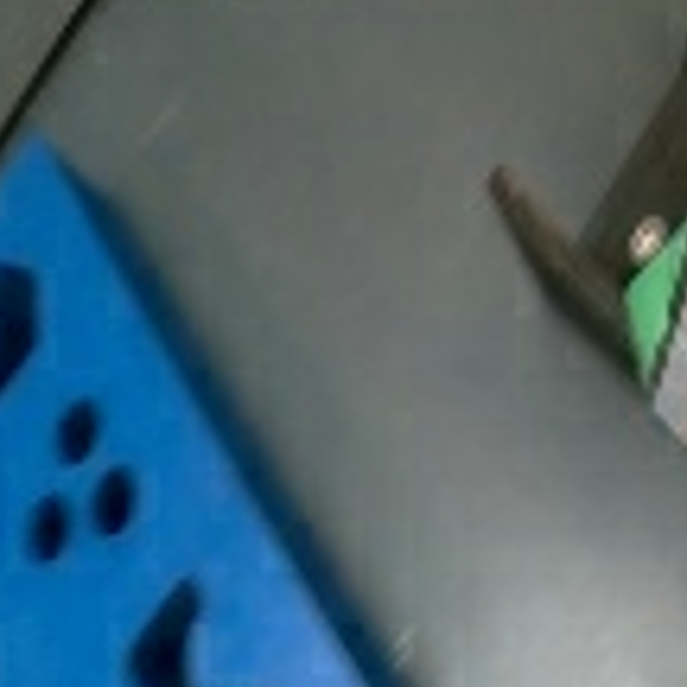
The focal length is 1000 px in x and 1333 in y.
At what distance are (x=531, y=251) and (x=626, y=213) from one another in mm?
56

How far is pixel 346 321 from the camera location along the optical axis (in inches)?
14.82

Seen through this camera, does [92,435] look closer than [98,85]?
Yes

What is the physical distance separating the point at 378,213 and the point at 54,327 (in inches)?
4.89

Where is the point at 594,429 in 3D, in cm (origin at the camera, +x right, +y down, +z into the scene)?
(8.4, 2.1, 32.8)

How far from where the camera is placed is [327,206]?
1.290 feet

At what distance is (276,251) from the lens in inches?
15.68

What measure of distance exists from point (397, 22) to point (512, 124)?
0.208 feet

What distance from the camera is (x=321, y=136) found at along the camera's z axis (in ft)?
1.322

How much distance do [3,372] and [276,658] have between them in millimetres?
173

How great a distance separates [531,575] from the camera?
325 mm

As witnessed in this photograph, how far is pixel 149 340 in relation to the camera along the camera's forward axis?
1.147 feet

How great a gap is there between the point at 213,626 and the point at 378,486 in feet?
0.242

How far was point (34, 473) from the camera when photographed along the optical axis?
0.356 m

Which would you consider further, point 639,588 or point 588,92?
point 588,92

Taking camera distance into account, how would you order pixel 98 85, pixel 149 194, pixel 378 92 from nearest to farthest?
pixel 378 92 → pixel 149 194 → pixel 98 85

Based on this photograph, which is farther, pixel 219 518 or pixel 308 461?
pixel 308 461

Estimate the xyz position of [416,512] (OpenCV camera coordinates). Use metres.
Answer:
(0.026, 0.044, 0.347)

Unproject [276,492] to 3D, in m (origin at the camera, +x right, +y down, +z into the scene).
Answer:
(-0.023, 0.039, 0.348)

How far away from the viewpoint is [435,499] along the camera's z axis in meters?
0.345

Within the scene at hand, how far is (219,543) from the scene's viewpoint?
1.045 feet

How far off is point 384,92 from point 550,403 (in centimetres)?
12.0

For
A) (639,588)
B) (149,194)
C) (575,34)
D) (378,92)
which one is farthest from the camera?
(149,194)
